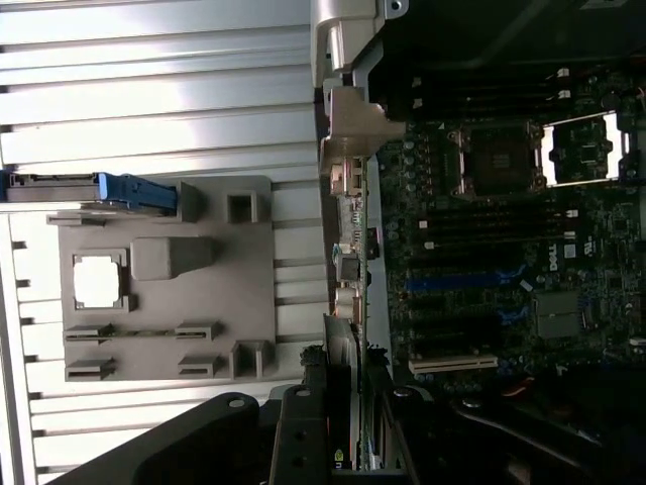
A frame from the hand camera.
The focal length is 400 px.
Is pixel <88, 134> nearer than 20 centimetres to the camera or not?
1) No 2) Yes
1
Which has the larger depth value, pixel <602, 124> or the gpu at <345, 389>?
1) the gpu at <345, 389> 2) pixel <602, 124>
2
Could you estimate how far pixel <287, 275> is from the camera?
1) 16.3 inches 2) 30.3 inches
1
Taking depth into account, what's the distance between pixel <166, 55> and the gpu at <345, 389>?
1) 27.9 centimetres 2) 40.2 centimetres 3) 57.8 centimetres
2
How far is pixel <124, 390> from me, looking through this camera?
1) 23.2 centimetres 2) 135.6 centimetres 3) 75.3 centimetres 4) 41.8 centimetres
4
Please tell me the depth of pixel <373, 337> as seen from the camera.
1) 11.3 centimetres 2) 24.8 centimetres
2
